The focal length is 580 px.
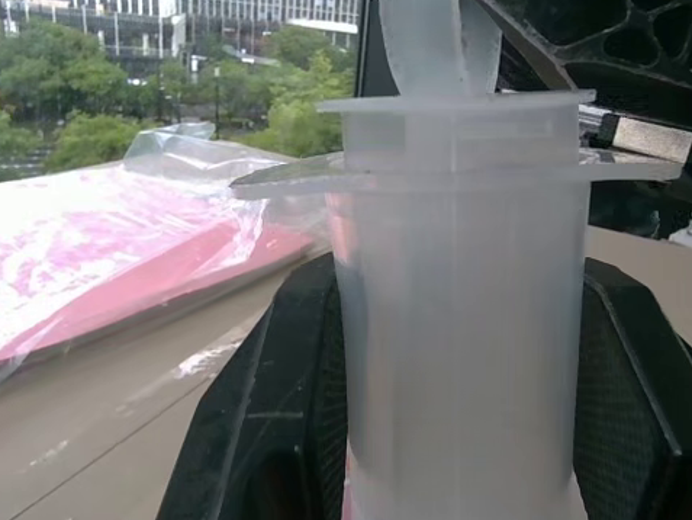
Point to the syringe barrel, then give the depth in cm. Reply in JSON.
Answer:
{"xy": [459, 366], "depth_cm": 7.5}

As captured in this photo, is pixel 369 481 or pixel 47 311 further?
pixel 47 311

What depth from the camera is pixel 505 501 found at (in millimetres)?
80

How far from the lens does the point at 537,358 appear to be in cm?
7.5

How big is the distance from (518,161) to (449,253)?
14mm

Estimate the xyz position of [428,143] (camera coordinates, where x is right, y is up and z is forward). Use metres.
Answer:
(0.010, 0.014, 0.070)

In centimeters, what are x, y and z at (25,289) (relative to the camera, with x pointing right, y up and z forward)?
(-17.8, -1.6, 33.7)

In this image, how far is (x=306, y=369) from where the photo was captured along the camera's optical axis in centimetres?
6.9

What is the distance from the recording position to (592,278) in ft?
0.258

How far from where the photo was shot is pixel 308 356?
7.1 cm

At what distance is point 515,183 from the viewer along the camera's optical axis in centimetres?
6.9

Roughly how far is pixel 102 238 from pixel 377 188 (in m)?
0.372

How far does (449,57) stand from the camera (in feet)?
0.245

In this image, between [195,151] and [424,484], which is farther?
[195,151]

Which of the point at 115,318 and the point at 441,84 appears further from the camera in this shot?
the point at 115,318

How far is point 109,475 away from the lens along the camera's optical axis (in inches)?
9.82

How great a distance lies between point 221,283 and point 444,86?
1.085 ft

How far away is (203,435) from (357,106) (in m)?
0.044
